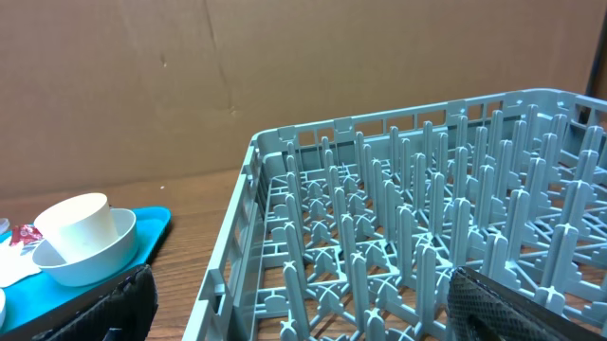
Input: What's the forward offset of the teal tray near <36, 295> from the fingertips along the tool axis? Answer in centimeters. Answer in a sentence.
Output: Depth-wise, along the approach, the teal tray near <36, 295> lies in front of the fingers by 20.5 centimeters.
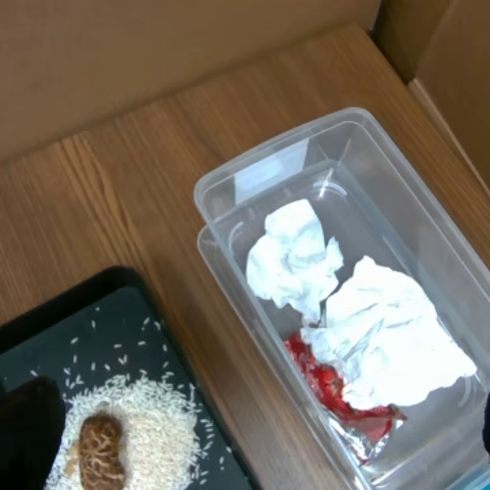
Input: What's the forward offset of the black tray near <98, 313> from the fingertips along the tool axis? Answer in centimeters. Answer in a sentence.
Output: Depth-wise, along the approach, the black tray near <98, 313> lies in front of the fingers by 28.4 centimeters.
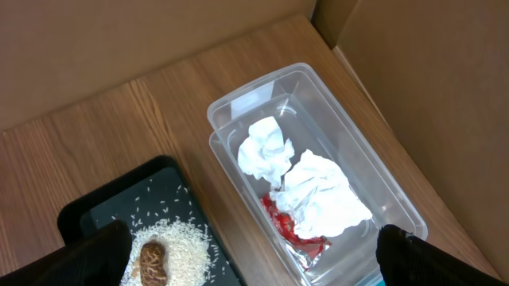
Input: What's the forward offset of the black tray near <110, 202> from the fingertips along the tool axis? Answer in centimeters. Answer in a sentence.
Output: Depth-wise, along the approach, the black tray near <110, 202> lies in front of the fingers by 25.5 centimeters.
